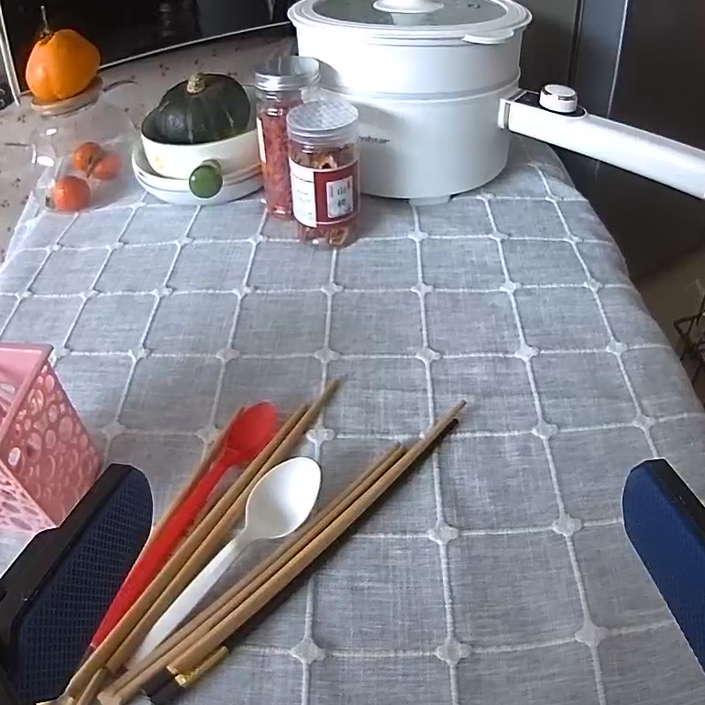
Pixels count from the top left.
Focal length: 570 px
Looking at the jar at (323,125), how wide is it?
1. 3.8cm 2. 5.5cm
2
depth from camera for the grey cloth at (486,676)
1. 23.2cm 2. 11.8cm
1
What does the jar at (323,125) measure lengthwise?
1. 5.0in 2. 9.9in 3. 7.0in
1
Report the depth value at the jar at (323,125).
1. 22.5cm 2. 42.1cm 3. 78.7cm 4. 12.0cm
2
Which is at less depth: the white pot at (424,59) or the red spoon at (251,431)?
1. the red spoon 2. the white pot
1
